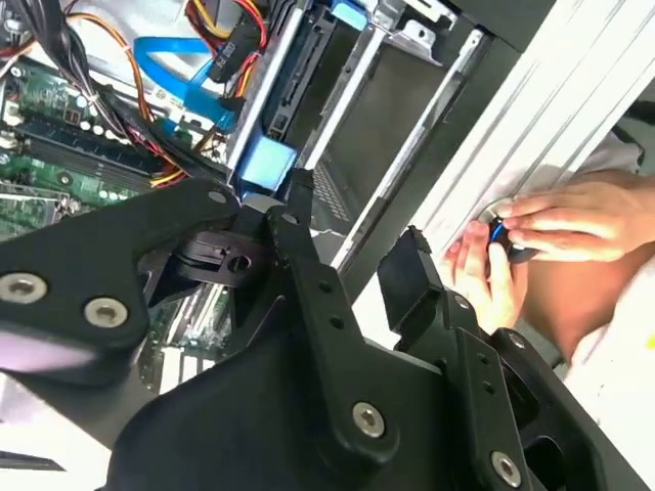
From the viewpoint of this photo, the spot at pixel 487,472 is 2.5 inches away.
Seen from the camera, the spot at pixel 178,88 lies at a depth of 6.7 inches.
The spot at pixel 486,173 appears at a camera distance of 17.6 inches.
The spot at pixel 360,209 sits 10.8 inches from the camera.
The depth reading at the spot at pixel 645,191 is 17.0 inches.
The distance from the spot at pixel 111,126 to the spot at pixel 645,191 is 20.3 inches.
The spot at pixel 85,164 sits 12.8 inches from the camera.
